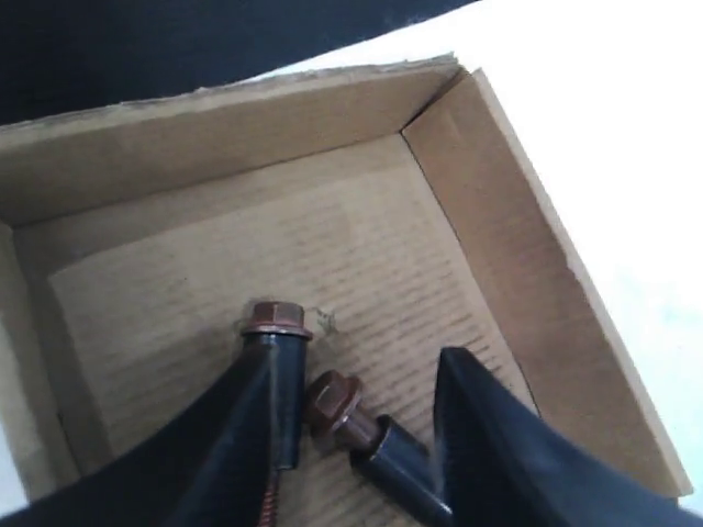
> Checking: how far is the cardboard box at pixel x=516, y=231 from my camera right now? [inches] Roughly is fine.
That's 7 in.
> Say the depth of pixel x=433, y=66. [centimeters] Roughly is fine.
Looks like 18 cm.
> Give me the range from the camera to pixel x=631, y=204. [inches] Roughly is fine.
Its depth is about 10 in.
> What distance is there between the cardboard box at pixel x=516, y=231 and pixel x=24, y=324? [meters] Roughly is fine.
Looks like 0.15 m.
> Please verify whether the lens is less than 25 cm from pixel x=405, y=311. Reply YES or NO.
YES
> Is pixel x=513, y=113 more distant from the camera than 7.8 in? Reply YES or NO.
YES
